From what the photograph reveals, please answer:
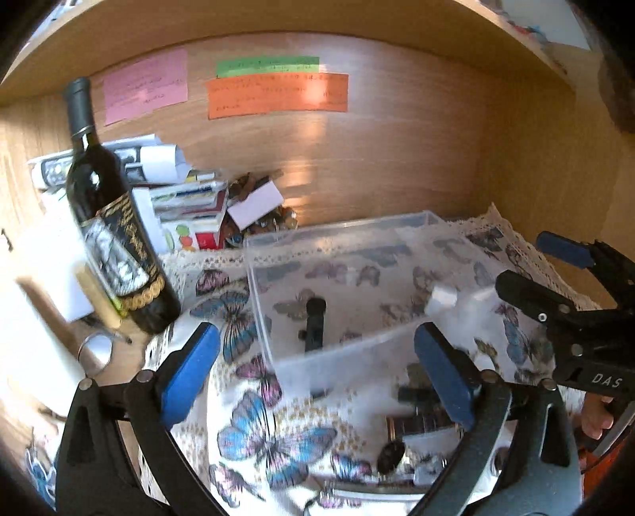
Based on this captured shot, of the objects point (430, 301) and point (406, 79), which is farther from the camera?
point (406, 79)

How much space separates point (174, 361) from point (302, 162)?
34.1 centimetres

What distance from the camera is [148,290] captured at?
20.7cm

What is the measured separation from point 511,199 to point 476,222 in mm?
92

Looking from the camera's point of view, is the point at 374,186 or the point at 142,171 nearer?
the point at 142,171

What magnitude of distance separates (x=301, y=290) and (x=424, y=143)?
13.28 inches

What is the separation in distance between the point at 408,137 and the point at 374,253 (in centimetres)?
21.5

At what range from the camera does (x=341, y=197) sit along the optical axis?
409 mm

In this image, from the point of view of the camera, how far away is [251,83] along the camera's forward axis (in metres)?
0.267

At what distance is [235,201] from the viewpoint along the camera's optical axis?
0.962 ft

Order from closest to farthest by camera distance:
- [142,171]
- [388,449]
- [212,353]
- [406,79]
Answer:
1. [212,353]
2. [388,449]
3. [142,171]
4. [406,79]

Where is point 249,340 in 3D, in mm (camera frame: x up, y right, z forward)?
(-85, -68, 229)

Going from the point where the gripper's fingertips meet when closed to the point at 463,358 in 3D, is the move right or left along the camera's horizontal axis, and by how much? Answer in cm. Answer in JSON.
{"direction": "right", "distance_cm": 5.4}

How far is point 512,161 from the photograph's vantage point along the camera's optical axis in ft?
1.062

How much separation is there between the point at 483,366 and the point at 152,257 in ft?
1.169

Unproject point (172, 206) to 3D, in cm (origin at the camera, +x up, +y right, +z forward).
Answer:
(5.4, -15.7, 22.7)

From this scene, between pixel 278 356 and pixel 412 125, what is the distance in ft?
1.329

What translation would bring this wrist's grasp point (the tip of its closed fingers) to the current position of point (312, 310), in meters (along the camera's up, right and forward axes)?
(-0.016, -0.004, 0.095)

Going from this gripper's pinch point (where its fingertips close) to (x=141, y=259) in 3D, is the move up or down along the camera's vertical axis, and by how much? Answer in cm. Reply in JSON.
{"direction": "up", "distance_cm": 3.1}

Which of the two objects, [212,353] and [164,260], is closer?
[212,353]

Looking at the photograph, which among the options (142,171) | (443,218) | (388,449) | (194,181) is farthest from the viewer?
(443,218)

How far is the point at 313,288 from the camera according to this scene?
0.296 meters

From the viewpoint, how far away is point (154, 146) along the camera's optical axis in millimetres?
187

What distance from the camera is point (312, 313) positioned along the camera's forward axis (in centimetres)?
22.4

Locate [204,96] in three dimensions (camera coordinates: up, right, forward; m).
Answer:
(0.223, -0.158, 0.259)

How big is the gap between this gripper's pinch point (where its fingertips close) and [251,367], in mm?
119

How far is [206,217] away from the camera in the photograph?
26.3 cm
